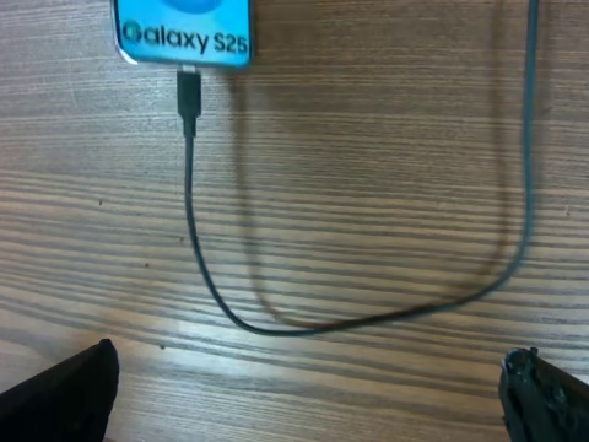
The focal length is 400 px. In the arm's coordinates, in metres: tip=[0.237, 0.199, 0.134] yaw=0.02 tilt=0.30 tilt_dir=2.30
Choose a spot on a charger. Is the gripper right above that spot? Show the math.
Charger: at (204, 265)
Where the gripper would land: (360, 230)
Offset right in the image: about -0.102 m
Offset up in the image: about -0.029 m
Image right, in the arm's axes = (cos(yaw), sin(yaw)) = (cos(0.02), sin(0.02)) = (1.000, 0.020)
Image up, in the arm's axes = (-sin(yaw), cos(yaw)) = (-0.020, 1.000)
Move = offset right * image right + offset up * image up = -0.102 * (1.000, 0.020) + (-0.029) * (-0.020, 1.000) = (-0.101, -0.031) m
New position = tip + move = (0.237, 0.199) + (-0.101, -0.031) = (0.136, 0.168) m
Length of the move = sqrt((-0.101)^2 + (-0.031)^2) = 0.106 m
Lined up (within 0.02 m)? 0.106 >= 0.02, so no
